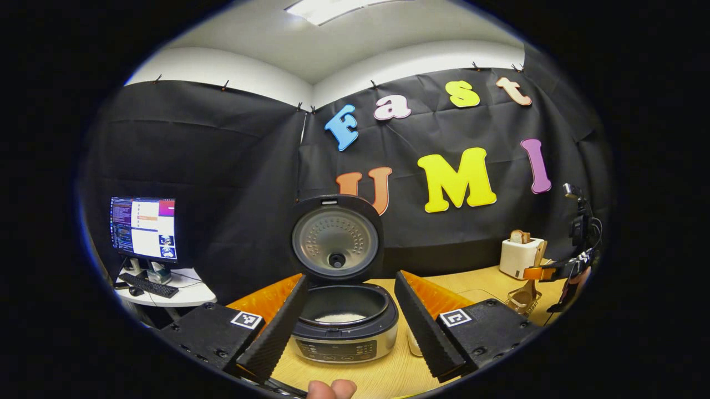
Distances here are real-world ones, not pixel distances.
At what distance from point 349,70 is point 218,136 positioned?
1.689m

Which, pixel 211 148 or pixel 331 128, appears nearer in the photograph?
pixel 211 148

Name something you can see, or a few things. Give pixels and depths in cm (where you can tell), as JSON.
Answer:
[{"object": "pale wooden table", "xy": [383, 377]}, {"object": "rice cooker", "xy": [345, 324], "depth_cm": 20.1}, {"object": "monitor", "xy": [143, 228]}]

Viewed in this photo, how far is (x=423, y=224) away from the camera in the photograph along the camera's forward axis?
2.384 ft

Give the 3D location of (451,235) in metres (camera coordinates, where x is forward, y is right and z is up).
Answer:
(0.659, 0.419, -0.168)

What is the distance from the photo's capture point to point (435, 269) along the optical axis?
2.250 ft

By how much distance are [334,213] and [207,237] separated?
763 mm

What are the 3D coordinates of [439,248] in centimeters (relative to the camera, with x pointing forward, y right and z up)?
(67.6, 37.2, -23.4)

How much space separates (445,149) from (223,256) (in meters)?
1.225

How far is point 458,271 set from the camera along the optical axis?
64.4cm

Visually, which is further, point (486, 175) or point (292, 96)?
point (292, 96)

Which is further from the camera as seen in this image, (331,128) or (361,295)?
(331,128)

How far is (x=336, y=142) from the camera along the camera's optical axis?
3.385ft

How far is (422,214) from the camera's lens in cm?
73.5

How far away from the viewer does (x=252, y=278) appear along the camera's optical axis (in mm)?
755

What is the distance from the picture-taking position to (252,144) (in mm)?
861

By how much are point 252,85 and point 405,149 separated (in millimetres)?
1599

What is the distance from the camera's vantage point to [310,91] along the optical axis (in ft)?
5.705
